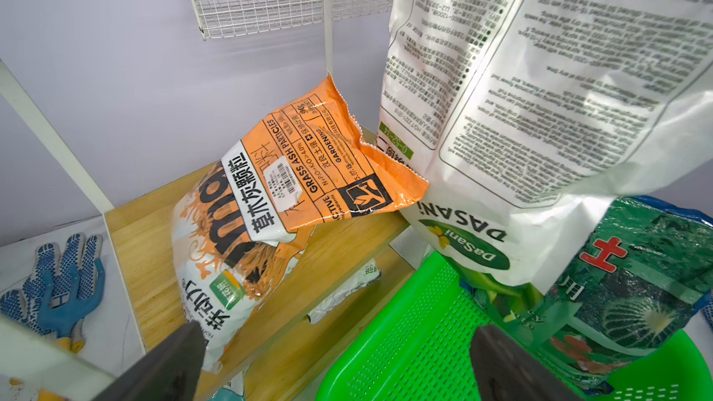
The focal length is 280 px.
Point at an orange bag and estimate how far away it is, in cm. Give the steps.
Position in the image: (302, 174)
Endpoints: (181, 292), (363, 140)
Apparent size = sqrt((363 - 181)**2 + (292 - 140)**2) = 237 px
Physical size ~ 15.6 cm
Distance = focal length * physical size / apparent size = 280 * 15.6 / 237 = 18.4 cm
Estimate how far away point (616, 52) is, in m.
0.12
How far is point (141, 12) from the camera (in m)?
0.39
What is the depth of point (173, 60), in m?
0.44
